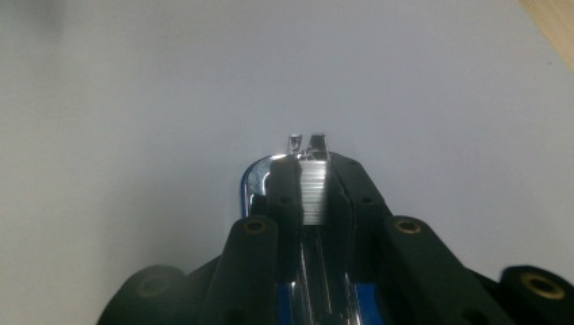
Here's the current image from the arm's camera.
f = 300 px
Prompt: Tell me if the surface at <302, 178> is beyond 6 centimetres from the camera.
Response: yes

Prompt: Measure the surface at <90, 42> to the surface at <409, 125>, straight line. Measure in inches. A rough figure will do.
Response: approx. 8 inches

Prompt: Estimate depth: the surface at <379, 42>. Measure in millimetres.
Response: approx. 198 millimetres

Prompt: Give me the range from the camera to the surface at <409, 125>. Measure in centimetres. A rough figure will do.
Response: approx. 17 centimetres

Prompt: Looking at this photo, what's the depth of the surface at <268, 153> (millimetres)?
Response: approx. 157 millimetres

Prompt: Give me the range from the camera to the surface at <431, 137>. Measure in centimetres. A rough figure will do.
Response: approx. 17 centimetres

